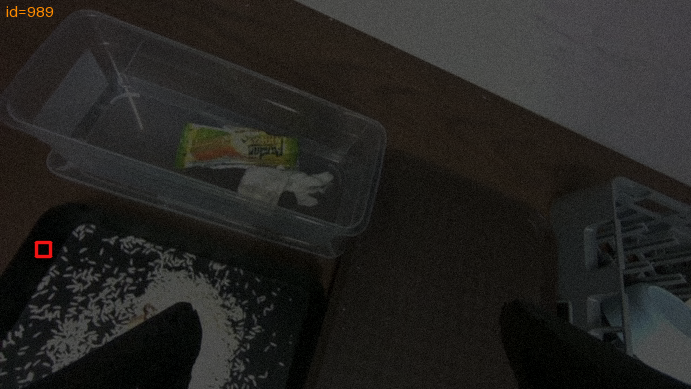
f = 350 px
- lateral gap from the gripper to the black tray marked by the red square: Left: 28.9 cm.
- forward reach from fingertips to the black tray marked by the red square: 20.1 cm.
